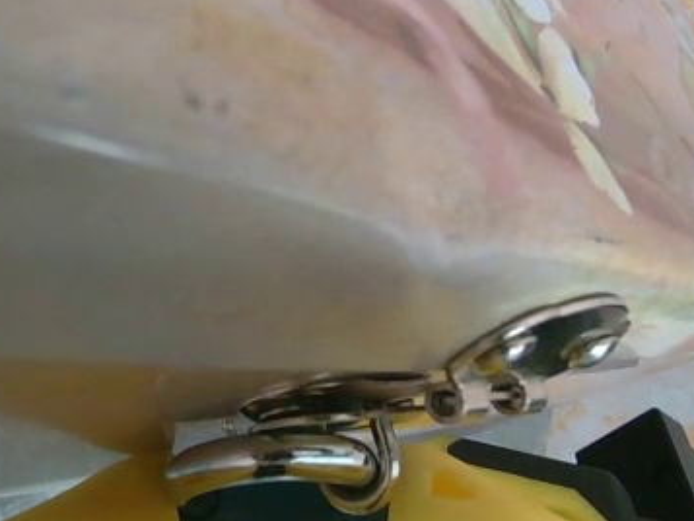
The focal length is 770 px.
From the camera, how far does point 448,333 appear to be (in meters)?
0.076

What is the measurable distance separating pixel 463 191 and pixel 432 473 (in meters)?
0.033

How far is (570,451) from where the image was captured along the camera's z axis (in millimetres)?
673

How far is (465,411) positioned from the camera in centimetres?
8.5

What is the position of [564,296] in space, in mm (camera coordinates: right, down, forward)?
(22, 4, 81)

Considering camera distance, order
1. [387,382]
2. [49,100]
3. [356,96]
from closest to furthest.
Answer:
1. [49,100]
2. [356,96]
3. [387,382]

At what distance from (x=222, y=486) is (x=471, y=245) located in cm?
3.4

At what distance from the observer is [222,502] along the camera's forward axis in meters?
0.078

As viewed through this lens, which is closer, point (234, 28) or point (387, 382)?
point (234, 28)

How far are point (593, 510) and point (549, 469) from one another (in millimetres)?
10

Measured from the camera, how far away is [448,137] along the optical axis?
2.69 inches

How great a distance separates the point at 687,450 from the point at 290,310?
5.84 inches

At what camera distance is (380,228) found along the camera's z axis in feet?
0.189

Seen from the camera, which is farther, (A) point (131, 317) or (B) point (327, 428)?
(B) point (327, 428)

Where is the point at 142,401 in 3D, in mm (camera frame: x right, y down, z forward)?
(-19, 13, 70)

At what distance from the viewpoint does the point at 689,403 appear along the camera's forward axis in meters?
0.628

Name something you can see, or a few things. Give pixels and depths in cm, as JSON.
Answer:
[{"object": "thin shackle", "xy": [284, 457], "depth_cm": 7.5}]

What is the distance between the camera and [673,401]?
2.080 feet
